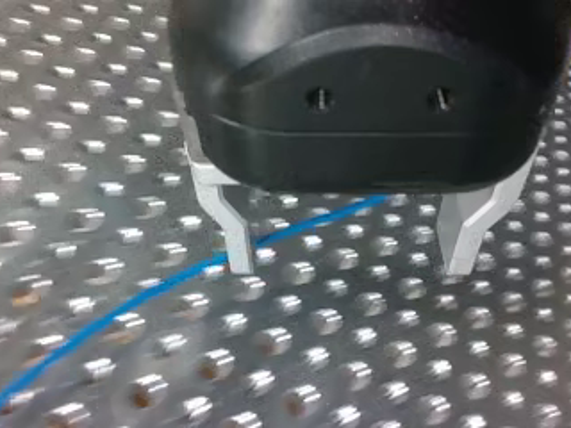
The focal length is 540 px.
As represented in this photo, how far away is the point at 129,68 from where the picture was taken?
8.90 inches

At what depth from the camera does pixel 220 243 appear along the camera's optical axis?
0.606 ft

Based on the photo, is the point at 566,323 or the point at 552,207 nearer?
the point at 566,323

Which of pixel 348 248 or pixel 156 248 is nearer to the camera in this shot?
pixel 156 248

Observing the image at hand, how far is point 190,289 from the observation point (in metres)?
0.170

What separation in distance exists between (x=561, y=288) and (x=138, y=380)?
173 mm

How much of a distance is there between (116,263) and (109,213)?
0.064ft

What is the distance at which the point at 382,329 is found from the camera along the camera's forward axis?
0.183 meters

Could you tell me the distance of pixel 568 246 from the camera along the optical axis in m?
0.242

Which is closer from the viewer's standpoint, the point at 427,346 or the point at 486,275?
the point at 427,346

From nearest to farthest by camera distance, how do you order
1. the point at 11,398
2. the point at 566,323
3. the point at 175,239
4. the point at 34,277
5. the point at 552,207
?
the point at 11,398
the point at 34,277
the point at 175,239
the point at 566,323
the point at 552,207

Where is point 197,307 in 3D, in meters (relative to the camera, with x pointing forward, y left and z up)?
(0.167, 0.027, -0.029)

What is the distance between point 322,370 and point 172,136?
104mm

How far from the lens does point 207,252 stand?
7.14 inches

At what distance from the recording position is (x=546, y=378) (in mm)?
191

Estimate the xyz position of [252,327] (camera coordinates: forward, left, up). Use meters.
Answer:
(0.169, 0.010, -0.035)

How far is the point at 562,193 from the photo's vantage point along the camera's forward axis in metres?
0.267

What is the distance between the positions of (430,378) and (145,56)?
171mm

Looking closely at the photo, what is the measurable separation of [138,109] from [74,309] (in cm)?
8.8

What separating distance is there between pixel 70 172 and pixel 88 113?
31 millimetres

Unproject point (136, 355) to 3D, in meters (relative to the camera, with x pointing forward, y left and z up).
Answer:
(0.153, 0.041, -0.040)

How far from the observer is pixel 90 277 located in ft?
0.536

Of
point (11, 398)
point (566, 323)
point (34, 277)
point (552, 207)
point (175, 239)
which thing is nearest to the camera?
point (11, 398)
